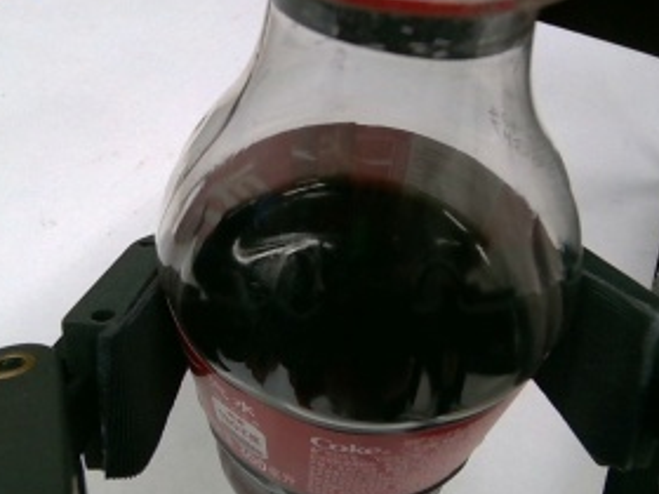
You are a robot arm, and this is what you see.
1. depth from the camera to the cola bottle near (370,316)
2.6 inches
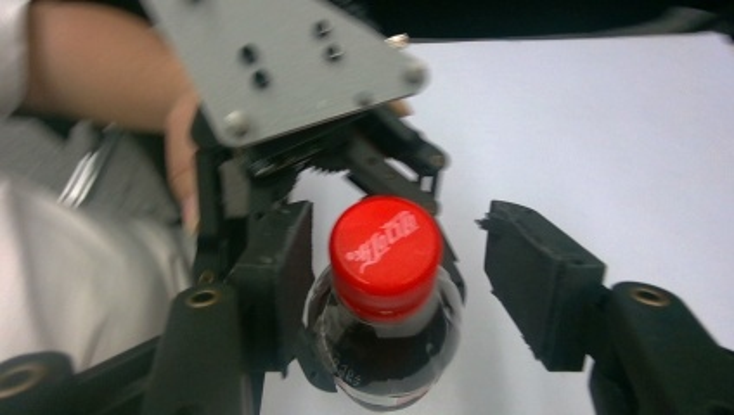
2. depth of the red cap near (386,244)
3.9 inches
